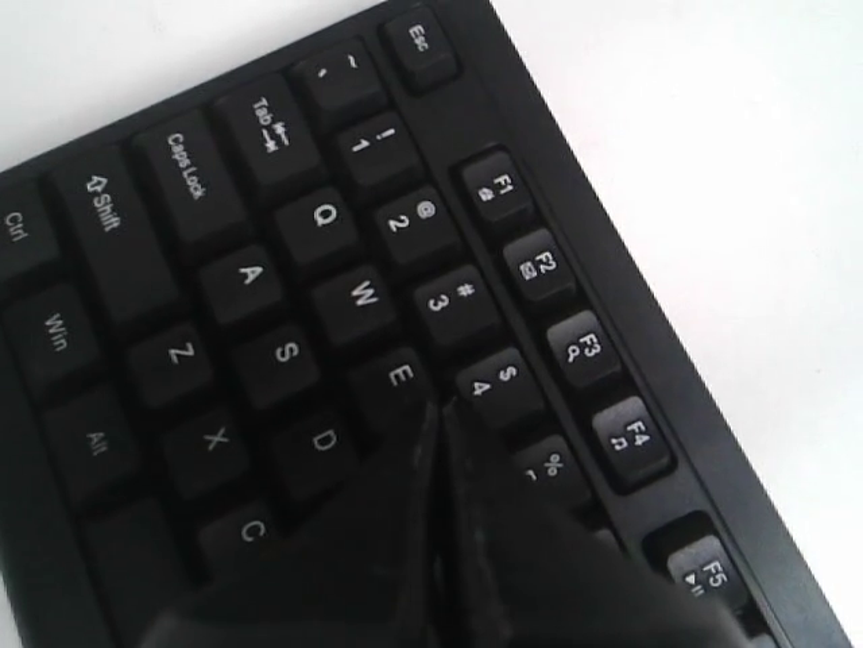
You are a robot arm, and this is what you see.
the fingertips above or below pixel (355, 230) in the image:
below
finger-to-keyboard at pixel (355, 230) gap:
5.4 cm
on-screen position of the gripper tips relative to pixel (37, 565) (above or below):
above
